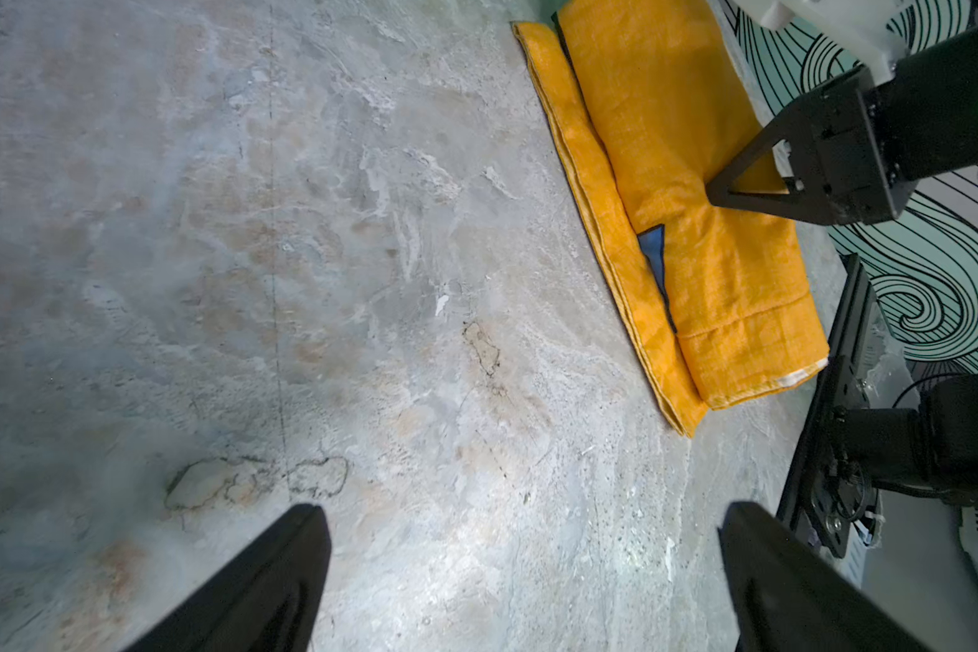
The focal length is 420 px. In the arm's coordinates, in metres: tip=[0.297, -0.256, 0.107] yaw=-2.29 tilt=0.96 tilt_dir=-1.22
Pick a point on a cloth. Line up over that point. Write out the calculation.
Cloth: pixel (650, 109)
Going straight down, the gripper lands at: (392, 481)
Error right in the picture ≈ 0.146 m
Error up in the picture ≈ 0.216 m
Picture right, in the arm's axes = (cos(yaw), sin(yaw)) = (cos(-2.29), sin(-2.29)) = (-0.659, -0.752)
Picture up, in the arm's axes = (-sin(yaw), cos(yaw)) = (0.752, -0.659)
Move = error right × picture right + error up × picture up = 0.146 × (-0.659, -0.752) + 0.216 × (0.752, -0.659) = (0.066, -0.252) m
New position = tip + move = (0.297, -0.256) + (0.066, -0.252) = (0.363, -0.508) m
Length of the move = √(0.066² + (-0.252)²) = 0.260 m
Lined up to begin with (within 0.02 m)? 0.260 ≥ 0.02, so no
